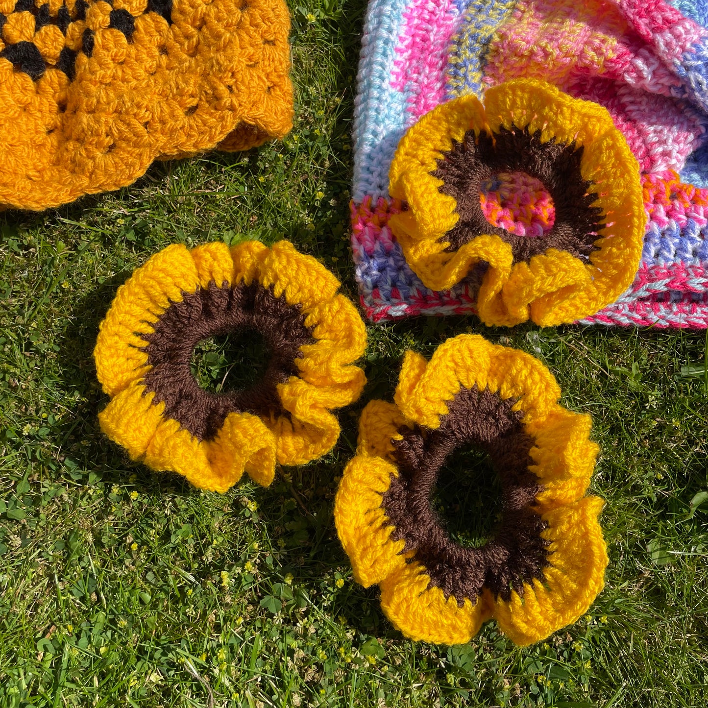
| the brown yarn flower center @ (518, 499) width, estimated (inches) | 3 |
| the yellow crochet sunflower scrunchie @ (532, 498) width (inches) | 4 |
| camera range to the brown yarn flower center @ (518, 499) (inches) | 14 |
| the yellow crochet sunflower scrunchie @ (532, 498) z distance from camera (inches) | 14 |
